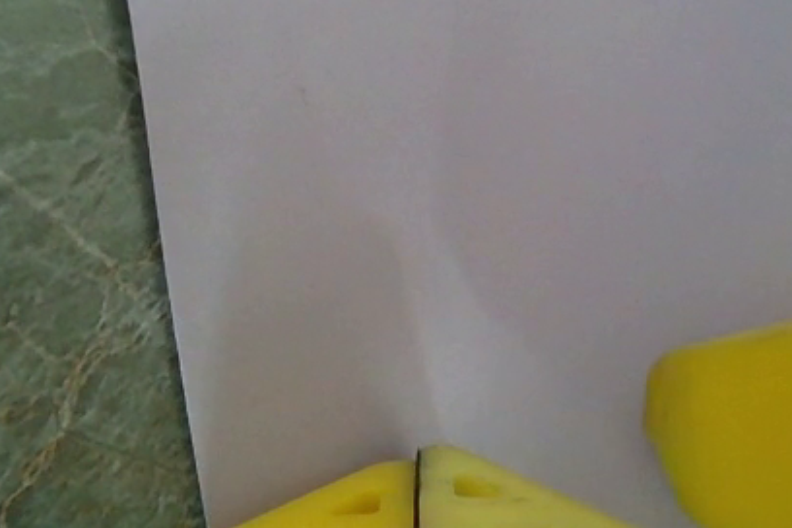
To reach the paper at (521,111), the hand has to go right.
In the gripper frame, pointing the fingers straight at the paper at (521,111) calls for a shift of 0.5 inches to the right and 1.5 inches up.
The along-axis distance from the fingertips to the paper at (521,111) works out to 1.3 inches.
